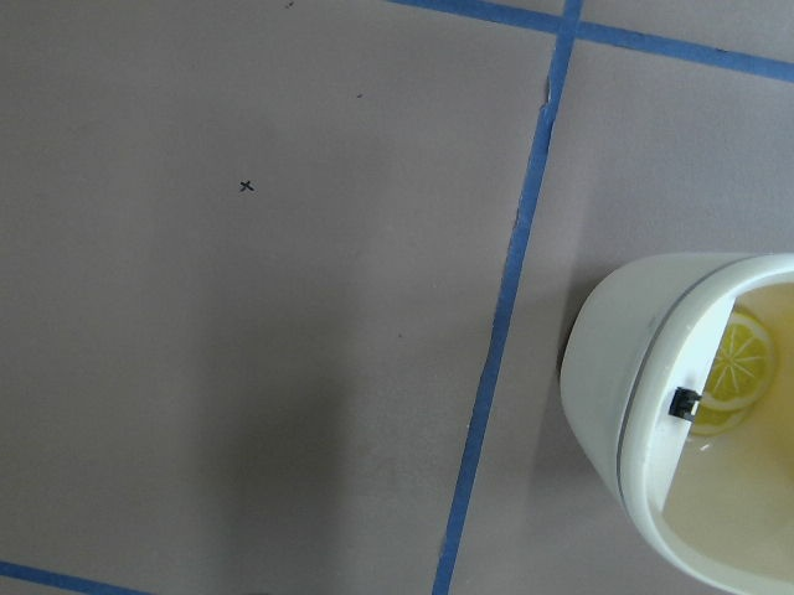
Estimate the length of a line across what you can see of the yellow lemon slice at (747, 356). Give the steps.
Actual span ≈ 5.4 cm
Edges: (727, 410), (759, 324)
Span in the image = √((759 − 727)² + (410 − 324)²) = 92 px
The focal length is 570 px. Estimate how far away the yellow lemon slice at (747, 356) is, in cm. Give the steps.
Distance = focal length × actual span / span in the image = 570 × 5.4 / 92 = 33.5 cm
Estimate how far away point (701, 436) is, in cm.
34.7
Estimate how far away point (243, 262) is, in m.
0.350
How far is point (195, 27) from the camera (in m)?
0.335
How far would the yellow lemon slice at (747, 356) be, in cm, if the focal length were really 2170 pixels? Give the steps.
Distance = focal length × actual span / span in the image = 2170 × 5.4 / 92 = 127.4 cm
